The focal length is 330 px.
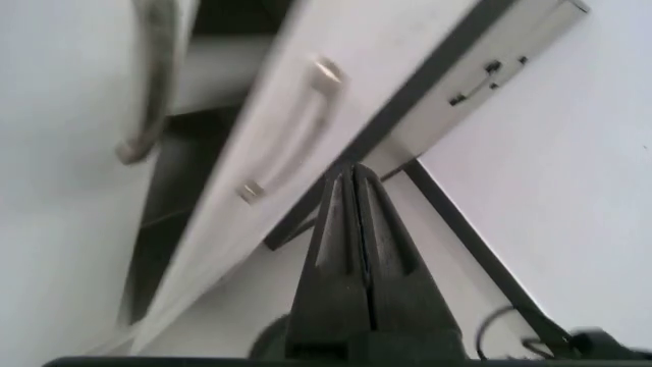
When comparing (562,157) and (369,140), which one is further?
(562,157)

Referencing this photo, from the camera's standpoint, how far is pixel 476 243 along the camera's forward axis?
4.008 ft

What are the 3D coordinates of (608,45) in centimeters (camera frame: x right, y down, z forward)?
(68.8, -34.2, 78.4)

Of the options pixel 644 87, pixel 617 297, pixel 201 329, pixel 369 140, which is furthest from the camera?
pixel 617 297

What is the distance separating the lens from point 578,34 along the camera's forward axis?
2.641ft

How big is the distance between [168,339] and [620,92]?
3.809 ft

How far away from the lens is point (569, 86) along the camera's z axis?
861 millimetres

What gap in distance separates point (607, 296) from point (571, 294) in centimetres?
9.5

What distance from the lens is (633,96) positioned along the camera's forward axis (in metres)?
0.80

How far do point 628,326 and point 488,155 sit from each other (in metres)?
0.69

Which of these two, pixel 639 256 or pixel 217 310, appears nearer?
pixel 217 310

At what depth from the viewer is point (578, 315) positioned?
3.626 feet

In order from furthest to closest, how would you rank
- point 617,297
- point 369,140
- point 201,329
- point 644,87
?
point 617,297 > point 644,87 > point 201,329 > point 369,140

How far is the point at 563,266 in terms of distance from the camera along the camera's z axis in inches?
41.93

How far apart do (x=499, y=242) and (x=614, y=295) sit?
0.35 meters

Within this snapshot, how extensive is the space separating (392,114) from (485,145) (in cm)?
77.1

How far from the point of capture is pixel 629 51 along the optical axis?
0.77 meters

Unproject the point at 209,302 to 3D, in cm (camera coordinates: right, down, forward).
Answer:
(-24.9, 24.9, 70.6)

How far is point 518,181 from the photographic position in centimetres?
104.2

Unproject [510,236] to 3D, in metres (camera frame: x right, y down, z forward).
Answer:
(0.644, 0.170, 1.130)

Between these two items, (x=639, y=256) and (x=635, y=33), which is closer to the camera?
(x=635, y=33)

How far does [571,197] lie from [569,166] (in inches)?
3.88

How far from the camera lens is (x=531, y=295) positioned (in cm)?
117.5
